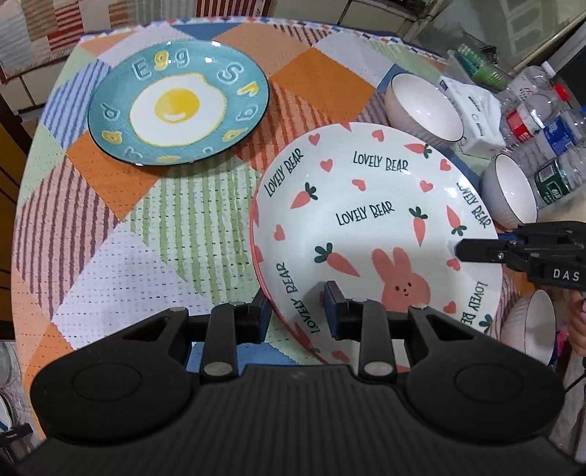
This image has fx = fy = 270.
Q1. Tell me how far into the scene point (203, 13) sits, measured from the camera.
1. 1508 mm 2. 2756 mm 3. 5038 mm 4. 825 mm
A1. 4. 825 mm

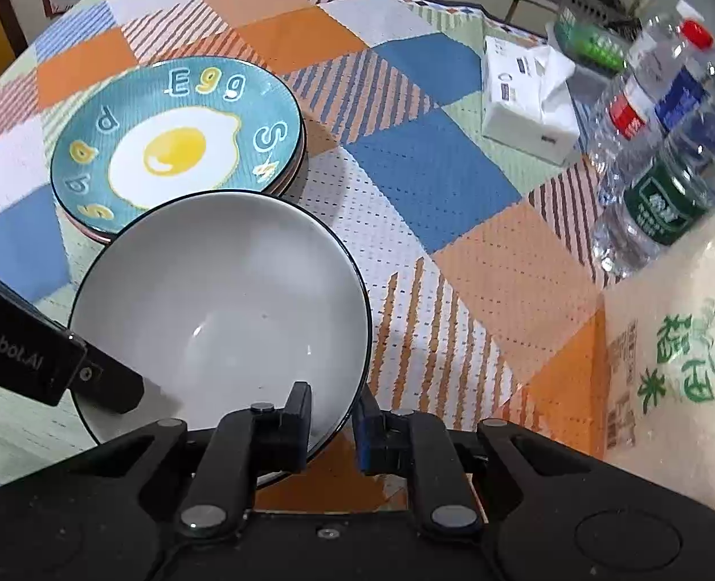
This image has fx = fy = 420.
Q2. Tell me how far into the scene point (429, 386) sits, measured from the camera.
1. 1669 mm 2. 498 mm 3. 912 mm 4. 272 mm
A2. 4. 272 mm

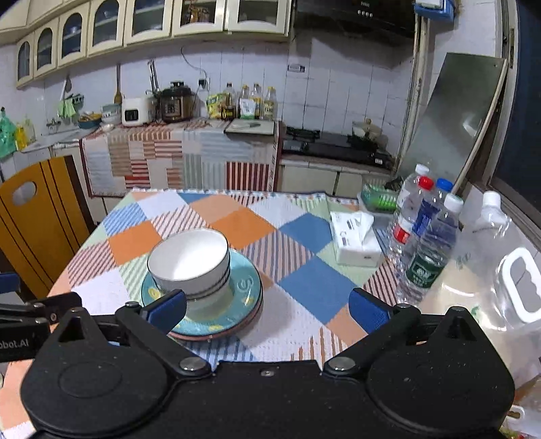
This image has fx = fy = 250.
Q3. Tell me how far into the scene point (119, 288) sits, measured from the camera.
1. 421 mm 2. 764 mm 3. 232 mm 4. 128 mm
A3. 1. 421 mm

